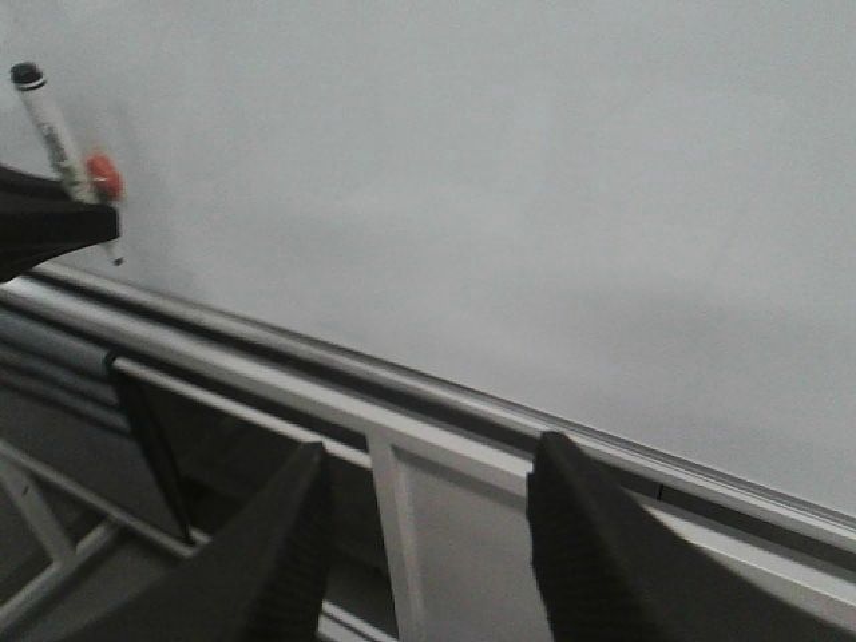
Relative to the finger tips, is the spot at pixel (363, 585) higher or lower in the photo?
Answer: Lower.
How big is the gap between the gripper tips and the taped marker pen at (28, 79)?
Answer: 338 mm.
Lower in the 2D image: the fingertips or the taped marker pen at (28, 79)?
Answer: The fingertips.
